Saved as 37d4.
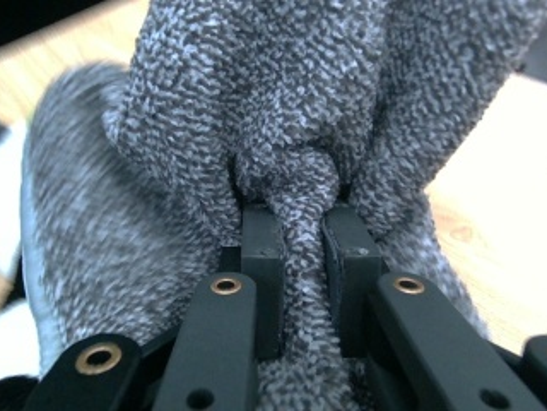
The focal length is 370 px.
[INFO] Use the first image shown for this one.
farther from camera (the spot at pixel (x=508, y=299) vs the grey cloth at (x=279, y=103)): The spot at pixel (x=508, y=299).
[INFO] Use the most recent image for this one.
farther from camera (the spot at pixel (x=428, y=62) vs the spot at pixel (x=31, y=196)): The spot at pixel (x=31, y=196).
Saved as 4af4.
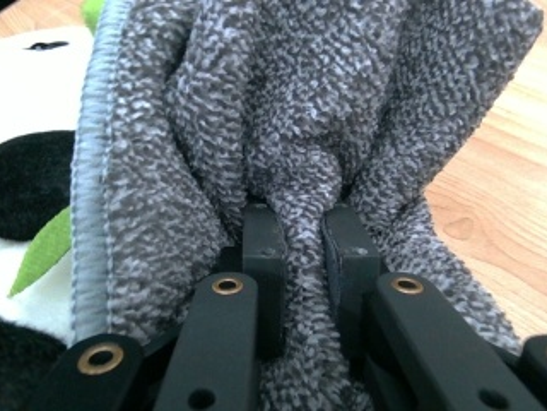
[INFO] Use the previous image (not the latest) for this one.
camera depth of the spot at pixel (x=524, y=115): 31 cm.
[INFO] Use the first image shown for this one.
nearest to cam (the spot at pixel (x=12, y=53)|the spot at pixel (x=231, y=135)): The spot at pixel (x=231, y=135).
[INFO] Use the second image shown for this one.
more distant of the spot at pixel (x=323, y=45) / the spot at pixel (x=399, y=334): The spot at pixel (x=323, y=45).
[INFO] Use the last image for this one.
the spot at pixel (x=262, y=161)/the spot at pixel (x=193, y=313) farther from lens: The spot at pixel (x=262, y=161).
